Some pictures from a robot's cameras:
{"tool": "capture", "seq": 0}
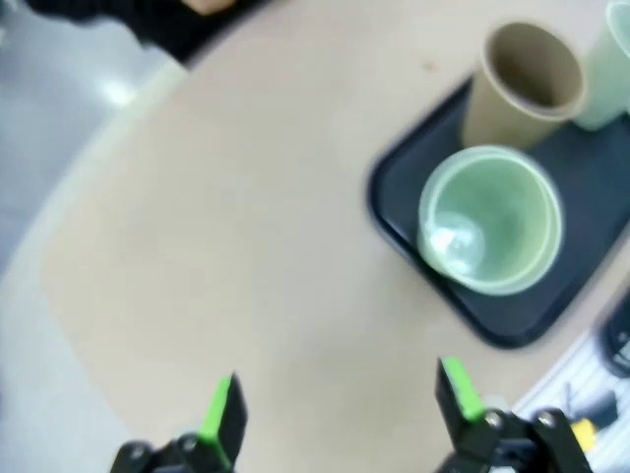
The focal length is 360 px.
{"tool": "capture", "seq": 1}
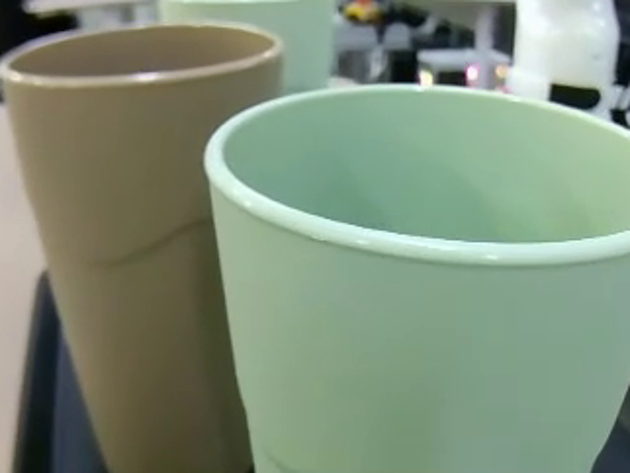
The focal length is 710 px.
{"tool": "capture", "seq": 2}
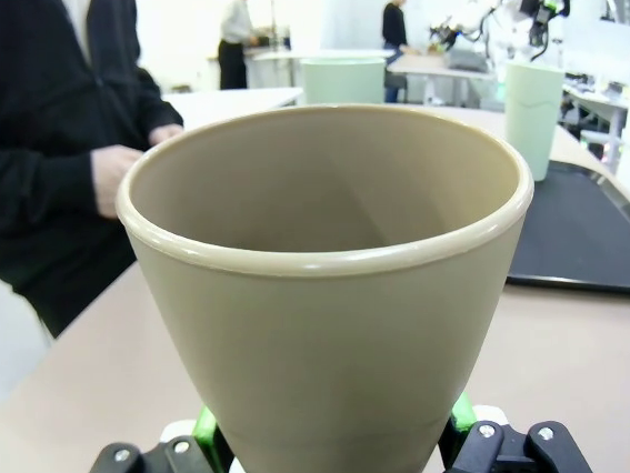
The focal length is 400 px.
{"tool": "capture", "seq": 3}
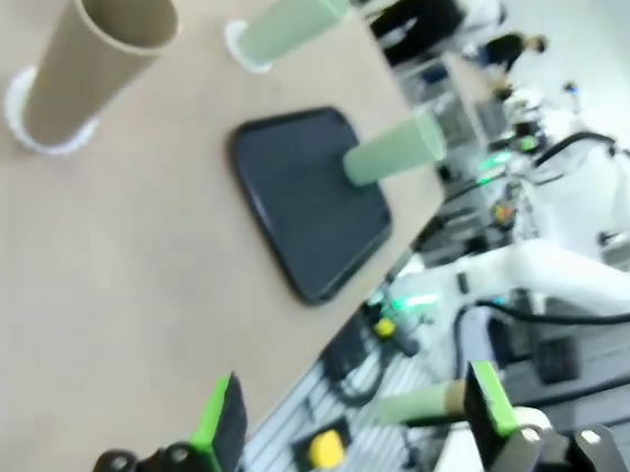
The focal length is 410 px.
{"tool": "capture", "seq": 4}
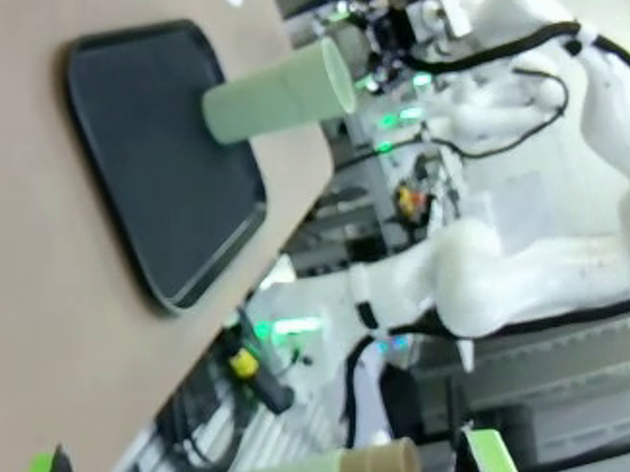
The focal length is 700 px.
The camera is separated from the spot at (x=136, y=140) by 25 in.
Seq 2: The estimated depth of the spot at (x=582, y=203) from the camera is 18 in.
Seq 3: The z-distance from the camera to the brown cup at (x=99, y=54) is 9 in.
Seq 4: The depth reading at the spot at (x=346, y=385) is 50 in.
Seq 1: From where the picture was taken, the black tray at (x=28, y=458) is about 10 in away.
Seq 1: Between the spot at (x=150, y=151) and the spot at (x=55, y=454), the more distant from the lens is the spot at (x=55, y=454).
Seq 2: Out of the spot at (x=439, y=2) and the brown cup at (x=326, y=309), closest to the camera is the brown cup at (x=326, y=309).
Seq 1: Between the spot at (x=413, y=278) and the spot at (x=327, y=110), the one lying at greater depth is the spot at (x=327, y=110).
